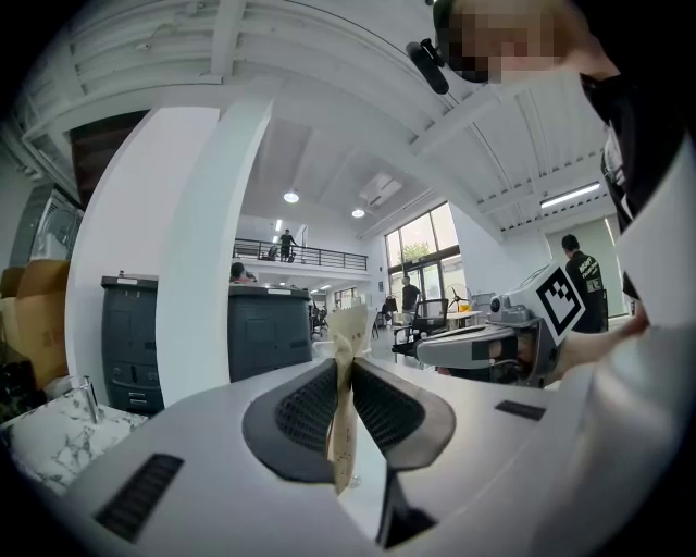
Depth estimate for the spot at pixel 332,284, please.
Roughly 716cm

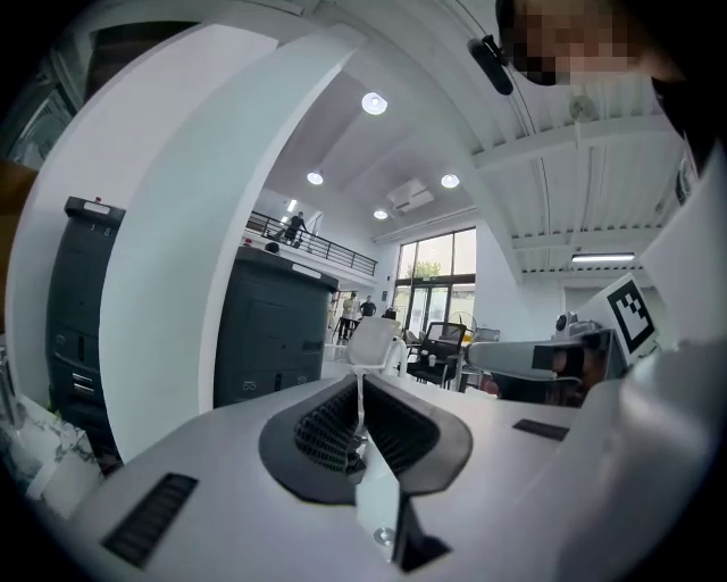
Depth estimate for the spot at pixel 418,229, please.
Roughly 608cm

